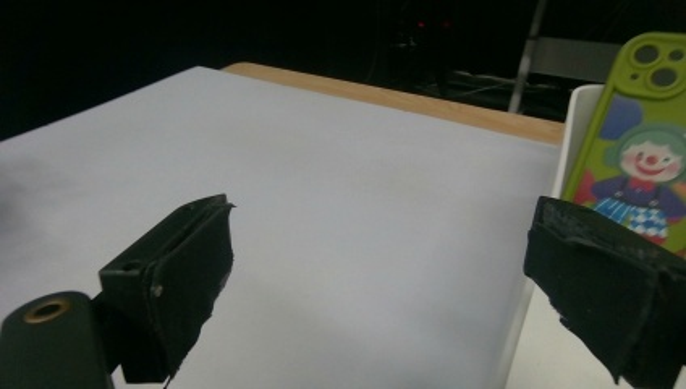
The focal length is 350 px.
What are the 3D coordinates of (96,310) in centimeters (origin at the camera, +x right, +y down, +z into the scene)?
(-4.4, 2.1, 6.2)

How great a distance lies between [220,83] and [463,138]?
14.83 inches

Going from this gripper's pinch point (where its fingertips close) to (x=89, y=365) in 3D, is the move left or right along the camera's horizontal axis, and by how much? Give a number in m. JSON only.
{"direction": "left", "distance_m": 0.044}

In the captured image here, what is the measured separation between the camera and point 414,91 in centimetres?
199.6

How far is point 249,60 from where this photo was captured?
153.9 cm

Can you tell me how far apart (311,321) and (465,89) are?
6.486ft

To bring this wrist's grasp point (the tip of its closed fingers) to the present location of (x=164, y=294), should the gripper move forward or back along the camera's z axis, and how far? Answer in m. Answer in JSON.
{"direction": "back", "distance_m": 0.048}

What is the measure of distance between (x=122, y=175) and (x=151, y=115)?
0.463 ft

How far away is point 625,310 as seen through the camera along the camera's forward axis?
64mm

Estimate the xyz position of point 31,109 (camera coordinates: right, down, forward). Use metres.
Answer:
(-0.796, -0.215, 0.894)

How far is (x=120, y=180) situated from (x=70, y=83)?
0.851m

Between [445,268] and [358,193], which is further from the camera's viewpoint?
[358,193]

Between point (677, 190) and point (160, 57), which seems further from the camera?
point (160, 57)

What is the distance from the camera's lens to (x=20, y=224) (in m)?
0.305

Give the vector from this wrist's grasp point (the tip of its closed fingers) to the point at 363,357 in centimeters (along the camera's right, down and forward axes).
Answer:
(0.3, 8.7, 8.7)

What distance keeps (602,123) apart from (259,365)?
0.267 metres

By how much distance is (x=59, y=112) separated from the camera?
0.951 meters

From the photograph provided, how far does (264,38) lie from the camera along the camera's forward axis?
153.9 cm

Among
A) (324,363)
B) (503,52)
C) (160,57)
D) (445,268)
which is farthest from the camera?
(503,52)

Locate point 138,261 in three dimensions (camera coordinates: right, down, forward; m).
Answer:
(-0.037, 0.012, 0.063)

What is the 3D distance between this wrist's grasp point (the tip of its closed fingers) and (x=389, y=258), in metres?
0.151

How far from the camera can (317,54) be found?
1.587 meters

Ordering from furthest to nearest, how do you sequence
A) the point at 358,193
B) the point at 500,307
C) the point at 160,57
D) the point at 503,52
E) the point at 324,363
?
the point at 503,52
the point at 160,57
the point at 358,193
the point at 500,307
the point at 324,363

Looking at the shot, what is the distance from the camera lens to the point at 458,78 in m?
2.017

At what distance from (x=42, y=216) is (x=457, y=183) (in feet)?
1.228

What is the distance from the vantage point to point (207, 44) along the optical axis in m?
1.327
